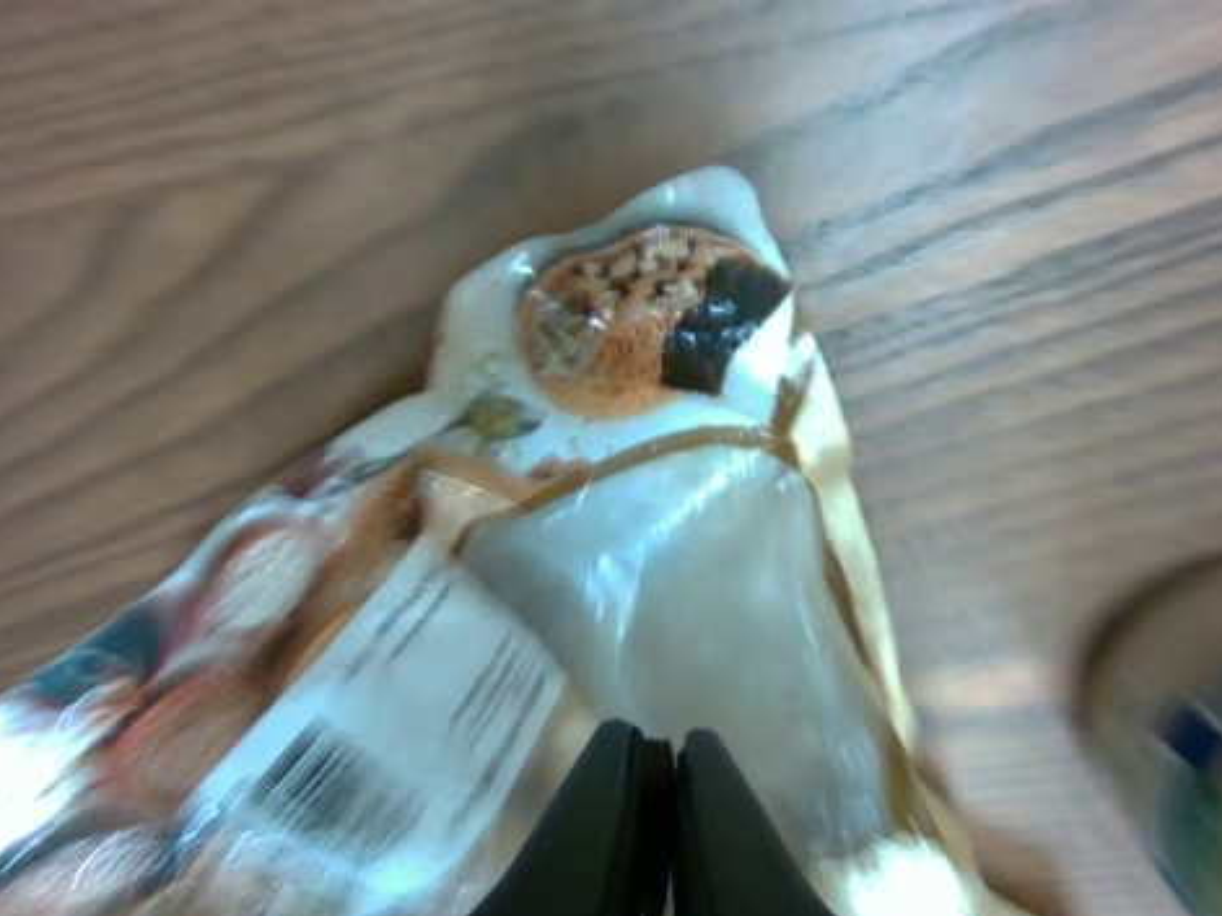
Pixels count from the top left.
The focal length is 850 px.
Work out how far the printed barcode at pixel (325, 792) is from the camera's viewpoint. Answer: 5.0 inches
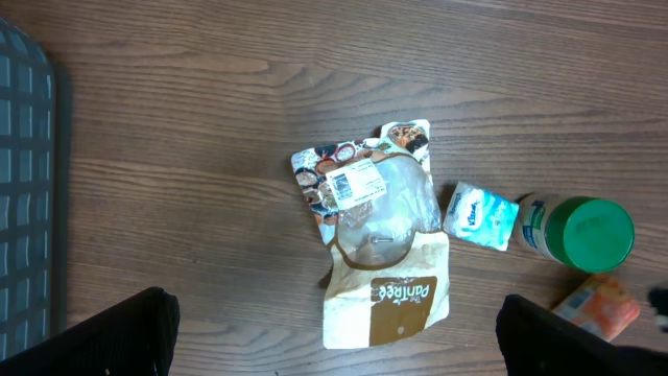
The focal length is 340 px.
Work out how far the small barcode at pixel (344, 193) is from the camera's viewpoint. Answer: 12.4 inches
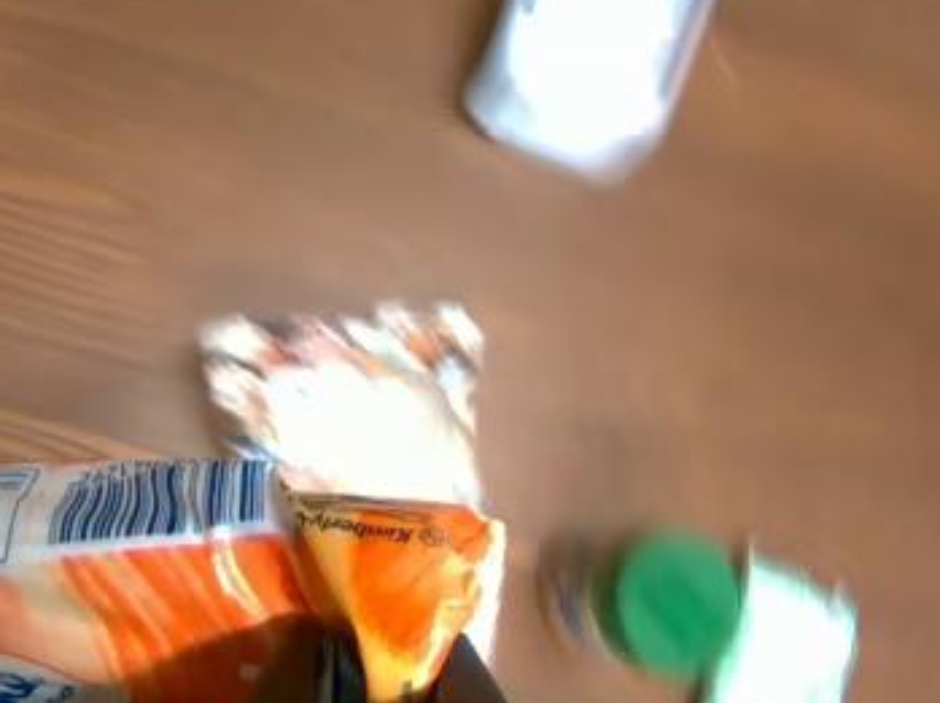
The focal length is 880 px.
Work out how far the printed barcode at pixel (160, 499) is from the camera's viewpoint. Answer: 3.9 inches
